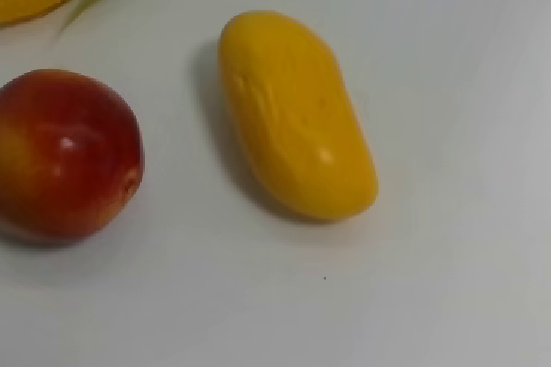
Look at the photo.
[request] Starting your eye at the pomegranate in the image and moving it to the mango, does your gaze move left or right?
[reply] Right.
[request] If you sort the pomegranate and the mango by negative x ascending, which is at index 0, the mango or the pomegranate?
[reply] The mango.
